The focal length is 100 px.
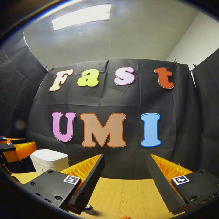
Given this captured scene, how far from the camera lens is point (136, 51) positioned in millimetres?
2056

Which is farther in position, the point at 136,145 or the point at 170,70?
the point at 170,70

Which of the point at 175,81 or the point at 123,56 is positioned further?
the point at 123,56

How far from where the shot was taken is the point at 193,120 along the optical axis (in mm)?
665

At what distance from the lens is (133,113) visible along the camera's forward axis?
80.1 centimetres

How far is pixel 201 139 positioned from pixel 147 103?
2.184ft

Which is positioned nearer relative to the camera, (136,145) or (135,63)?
(136,145)

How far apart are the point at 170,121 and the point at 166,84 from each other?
1.396 ft

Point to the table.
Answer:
[127,194]

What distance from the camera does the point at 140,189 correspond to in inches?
18.80

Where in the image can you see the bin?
(49, 159)

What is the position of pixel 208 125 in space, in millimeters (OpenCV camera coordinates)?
(877, 130, 550)

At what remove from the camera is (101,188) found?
19.93 inches

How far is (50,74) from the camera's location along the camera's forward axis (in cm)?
125.0

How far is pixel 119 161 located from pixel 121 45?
2.49m

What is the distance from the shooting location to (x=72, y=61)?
95.86 inches

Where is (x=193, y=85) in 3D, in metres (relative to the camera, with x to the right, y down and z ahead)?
(0.900, -0.342, 0.791)

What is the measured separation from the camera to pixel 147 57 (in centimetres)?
220.1

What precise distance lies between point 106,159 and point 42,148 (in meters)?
0.73
